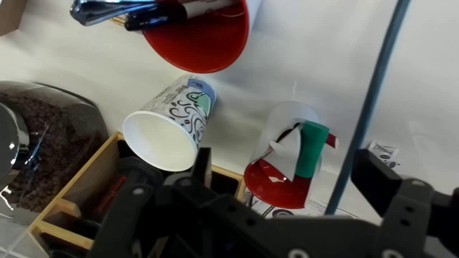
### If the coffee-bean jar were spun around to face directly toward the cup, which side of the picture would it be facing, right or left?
right

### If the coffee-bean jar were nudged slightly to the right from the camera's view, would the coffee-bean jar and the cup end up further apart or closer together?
closer together

